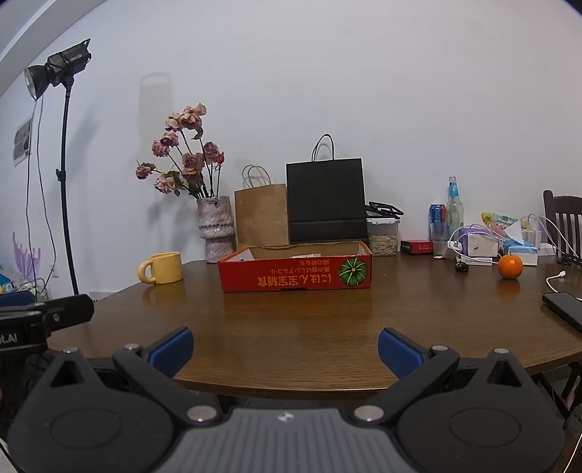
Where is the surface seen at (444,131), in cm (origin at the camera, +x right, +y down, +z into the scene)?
(57.8, -41.2, 91.7)

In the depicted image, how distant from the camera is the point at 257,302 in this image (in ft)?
1.77

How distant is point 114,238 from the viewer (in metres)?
1.24

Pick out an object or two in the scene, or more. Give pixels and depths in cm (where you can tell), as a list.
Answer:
- black phone (571,312)
- yellow mug (163,268): 74.1 cm
- red cardboard tray (286,279): 59.4 cm
- chair (571,224)
- orange (510,266): 50.5 cm

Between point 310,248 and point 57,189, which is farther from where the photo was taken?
point 57,189

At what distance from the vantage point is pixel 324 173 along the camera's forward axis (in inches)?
36.17

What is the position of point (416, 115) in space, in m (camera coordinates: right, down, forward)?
(0.471, -0.464, 0.932)

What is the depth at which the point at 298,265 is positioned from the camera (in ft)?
1.92

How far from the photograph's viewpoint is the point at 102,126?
119.2 cm

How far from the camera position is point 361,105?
0.97 metres

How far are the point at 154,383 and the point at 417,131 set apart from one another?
1.10 metres

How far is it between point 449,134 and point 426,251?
470 millimetres

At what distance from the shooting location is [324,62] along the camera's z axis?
38.32 inches

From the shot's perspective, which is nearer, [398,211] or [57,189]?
[398,211]

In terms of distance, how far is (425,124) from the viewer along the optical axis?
3.049 feet

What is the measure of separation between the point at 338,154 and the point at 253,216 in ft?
1.26

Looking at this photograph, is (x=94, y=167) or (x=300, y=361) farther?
(x=94, y=167)

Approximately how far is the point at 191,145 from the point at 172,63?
471mm
